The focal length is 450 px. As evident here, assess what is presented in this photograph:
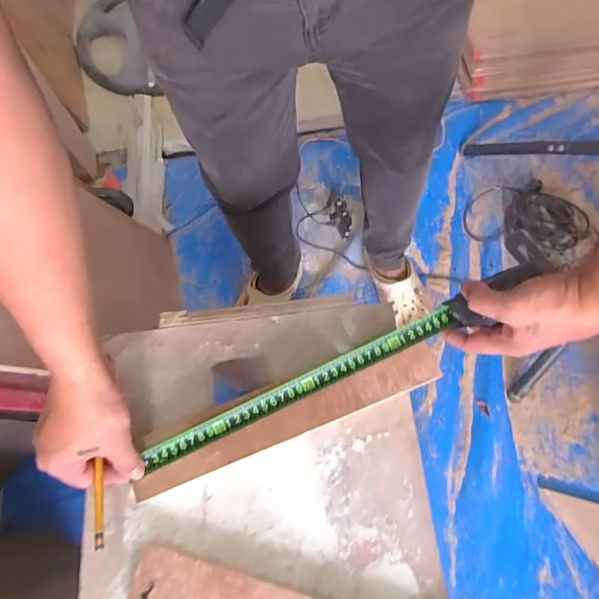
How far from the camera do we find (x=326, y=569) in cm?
42.8

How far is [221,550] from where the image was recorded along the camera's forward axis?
438mm

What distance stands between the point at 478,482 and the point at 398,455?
628mm

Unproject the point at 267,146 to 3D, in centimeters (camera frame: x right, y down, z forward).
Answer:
(-4.3, -20.6, 60.8)

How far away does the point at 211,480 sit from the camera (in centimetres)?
46.1

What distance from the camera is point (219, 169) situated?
61.9 cm

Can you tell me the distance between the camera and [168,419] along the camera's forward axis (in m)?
0.475

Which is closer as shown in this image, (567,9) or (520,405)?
(520,405)

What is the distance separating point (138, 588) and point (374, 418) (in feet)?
0.891

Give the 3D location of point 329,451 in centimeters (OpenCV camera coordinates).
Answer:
(3.1, 15.7, 46.5)

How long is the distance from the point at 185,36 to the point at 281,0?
0.331 feet

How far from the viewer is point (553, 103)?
132.8 centimetres

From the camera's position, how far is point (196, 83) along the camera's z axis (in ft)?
1.640

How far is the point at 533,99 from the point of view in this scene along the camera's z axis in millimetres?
1380

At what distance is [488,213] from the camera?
119.6 cm

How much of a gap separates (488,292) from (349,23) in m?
0.305

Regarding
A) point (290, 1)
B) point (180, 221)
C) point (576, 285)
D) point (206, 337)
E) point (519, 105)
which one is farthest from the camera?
point (519, 105)

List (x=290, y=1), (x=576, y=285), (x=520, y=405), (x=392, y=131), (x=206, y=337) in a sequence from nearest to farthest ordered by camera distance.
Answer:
1. (x=576, y=285)
2. (x=290, y=1)
3. (x=206, y=337)
4. (x=392, y=131)
5. (x=520, y=405)

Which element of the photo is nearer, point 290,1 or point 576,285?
point 576,285

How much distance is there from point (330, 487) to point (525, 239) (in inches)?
36.44

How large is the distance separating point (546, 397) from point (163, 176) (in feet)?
3.734

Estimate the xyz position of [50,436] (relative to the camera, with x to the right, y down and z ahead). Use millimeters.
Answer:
(-207, 114, 375)

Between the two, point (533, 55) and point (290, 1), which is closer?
point (290, 1)
